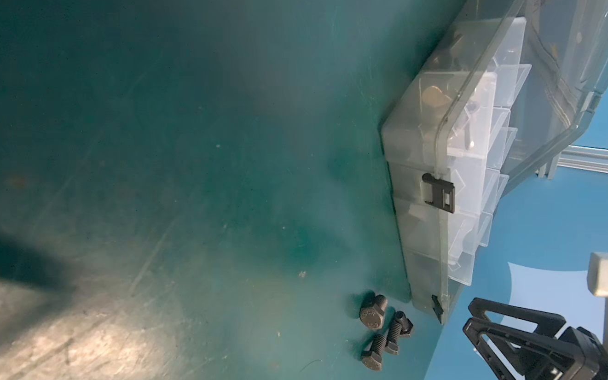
Distance of point (x=237, y=77) relative to point (x=155, y=184)? (Unit: mm) No need to be exact.
Answer:
About 51 mm.
Distance of point (x=430, y=149) relative to point (x=207, y=341)? (Unit: mm) No need to be exact.
Answer:
About 171 mm.
Distance of point (x=82, y=24) relative to point (x=446, y=243)? (Unit: mm) No need to be exact.
Answer:
About 265 mm.
Depth reading at point (x=237, y=77)? (Unit: mm) No need to be exact.
Answer:
About 129 mm.
